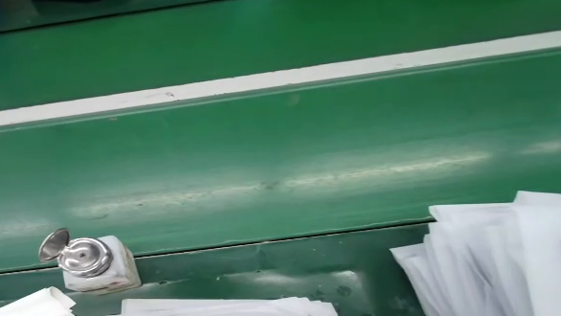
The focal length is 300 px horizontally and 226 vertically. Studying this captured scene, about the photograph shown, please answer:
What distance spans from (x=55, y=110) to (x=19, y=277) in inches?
12.97

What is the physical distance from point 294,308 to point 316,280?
54 mm

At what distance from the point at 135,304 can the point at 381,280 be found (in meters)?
0.245

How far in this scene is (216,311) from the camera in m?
0.237

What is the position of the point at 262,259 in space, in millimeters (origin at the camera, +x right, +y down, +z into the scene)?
(-11, 135, 312)

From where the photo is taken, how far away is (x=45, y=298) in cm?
21.4

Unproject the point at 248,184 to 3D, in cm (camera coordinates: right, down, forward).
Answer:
(-3.5, 3.9, 39.1)

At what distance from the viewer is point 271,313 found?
0.815 feet

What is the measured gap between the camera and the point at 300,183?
0.406 metres

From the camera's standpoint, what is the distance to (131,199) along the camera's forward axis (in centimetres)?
34.0

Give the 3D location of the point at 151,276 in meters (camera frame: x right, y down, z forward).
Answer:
(-0.119, 0.151, 0.264)

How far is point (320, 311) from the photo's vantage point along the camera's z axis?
27.4 centimetres

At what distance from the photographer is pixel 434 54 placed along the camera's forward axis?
59.8cm

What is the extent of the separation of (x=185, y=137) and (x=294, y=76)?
203mm

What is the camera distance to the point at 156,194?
0.351m

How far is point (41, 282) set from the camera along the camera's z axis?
0.227 meters
